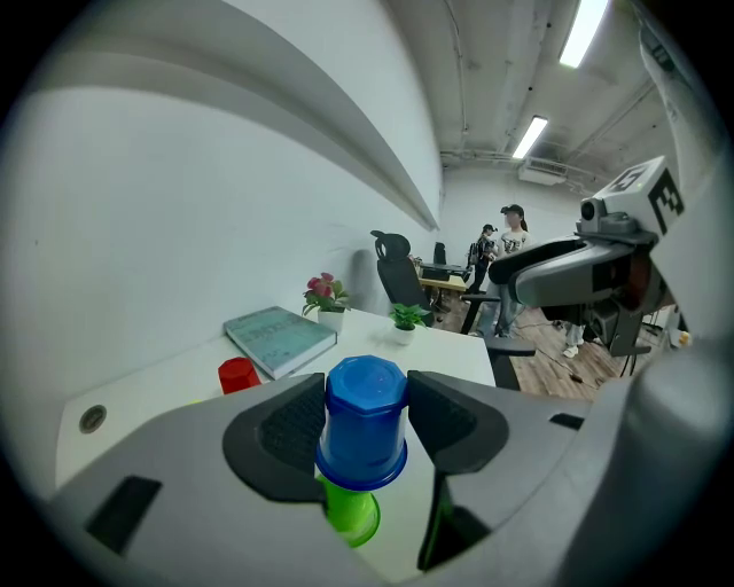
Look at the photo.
By my estimate, the upturned blue cup at (364, 413) is 2.9 inches from the camera.
Measured from the camera, point (494, 206) is 128.4 inches away.
Looking through the camera, point (318, 204) is about 23.4 inches away.
